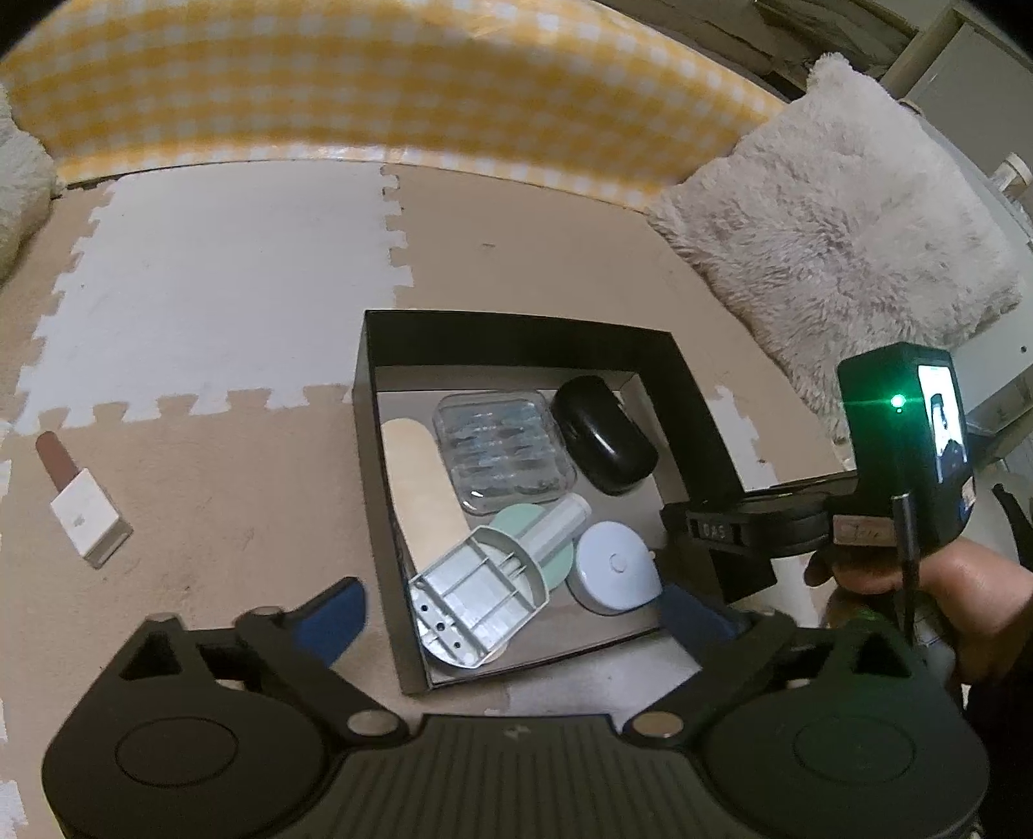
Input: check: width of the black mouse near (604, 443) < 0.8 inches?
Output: No.
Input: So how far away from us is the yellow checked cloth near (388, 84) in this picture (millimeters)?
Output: Approx. 314 millimeters.
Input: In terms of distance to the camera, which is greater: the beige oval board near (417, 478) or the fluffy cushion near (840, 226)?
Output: The fluffy cushion.
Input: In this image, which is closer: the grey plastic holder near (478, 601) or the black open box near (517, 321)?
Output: The grey plastic holder.
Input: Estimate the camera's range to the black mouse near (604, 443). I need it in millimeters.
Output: Approx. 289 millimeters.
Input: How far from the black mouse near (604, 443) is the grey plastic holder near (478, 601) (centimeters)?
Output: Approx. 12.8 centimeters.
